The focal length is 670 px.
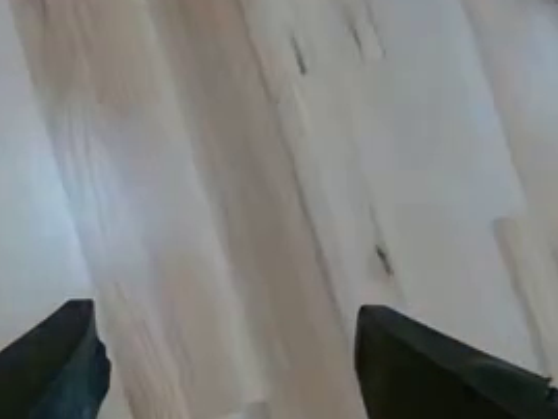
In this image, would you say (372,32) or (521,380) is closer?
(521,380)

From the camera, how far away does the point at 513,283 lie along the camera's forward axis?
273mm

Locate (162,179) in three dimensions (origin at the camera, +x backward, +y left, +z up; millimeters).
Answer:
(-209, 37, 9)

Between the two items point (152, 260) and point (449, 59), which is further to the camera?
point (449, 59)

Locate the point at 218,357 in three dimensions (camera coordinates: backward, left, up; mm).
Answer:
(-210, 19, -46)

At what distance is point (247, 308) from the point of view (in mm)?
217

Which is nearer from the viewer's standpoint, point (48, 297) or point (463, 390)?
point (463, 390)

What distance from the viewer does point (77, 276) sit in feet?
0.63

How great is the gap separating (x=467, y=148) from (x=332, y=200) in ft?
0.21

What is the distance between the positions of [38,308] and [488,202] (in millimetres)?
174

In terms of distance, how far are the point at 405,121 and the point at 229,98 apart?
71mm

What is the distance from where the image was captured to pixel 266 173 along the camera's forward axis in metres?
0.23

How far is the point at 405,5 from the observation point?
0.881 feet

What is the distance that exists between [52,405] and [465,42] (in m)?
0.24

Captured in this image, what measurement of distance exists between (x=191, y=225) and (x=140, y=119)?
37 millimetres

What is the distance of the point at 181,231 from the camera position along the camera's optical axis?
210 mm

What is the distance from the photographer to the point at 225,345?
21.1 centimetres

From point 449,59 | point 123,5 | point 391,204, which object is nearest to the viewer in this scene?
point 123,5

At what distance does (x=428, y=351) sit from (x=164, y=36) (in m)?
0.16

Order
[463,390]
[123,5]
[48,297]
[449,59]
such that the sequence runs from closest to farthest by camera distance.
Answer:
1. [463,390]
2. [48,297]
3. [123,5]
4. [449,59]

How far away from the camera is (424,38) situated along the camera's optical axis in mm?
270

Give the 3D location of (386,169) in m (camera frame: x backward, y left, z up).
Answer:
(-0.252, -0.037, 0.014)

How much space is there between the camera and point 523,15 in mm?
299
